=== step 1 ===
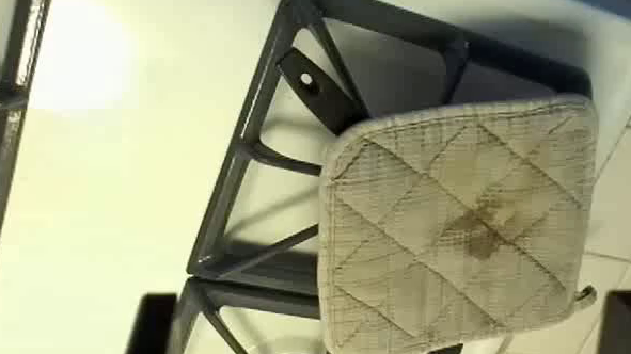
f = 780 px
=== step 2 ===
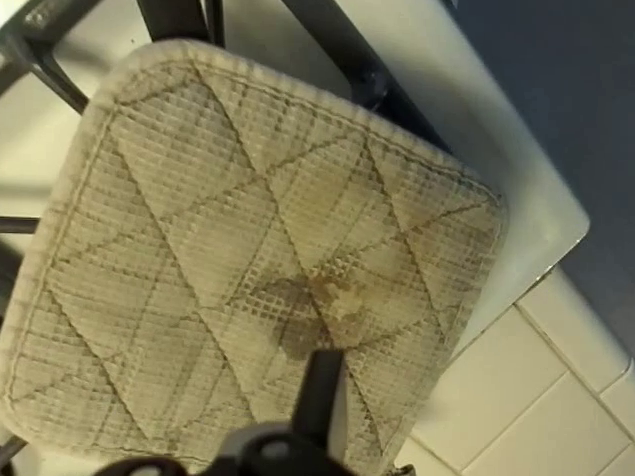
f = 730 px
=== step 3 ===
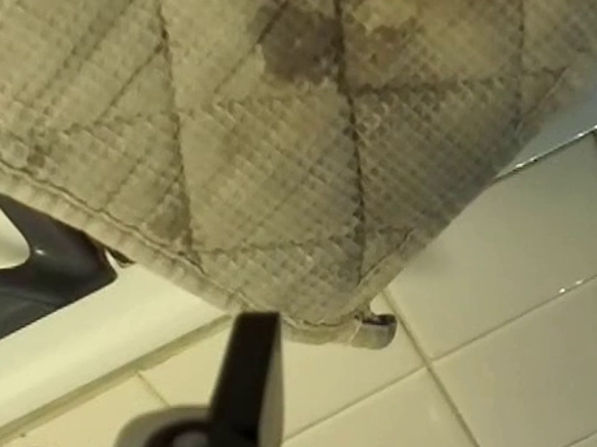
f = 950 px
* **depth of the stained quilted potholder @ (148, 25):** 9.9in
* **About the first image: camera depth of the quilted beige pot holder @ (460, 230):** 21.2in
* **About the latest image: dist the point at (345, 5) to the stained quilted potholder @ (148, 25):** 2.1in
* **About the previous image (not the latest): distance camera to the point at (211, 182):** 11.9in
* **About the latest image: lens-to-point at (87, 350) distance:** 16.6in
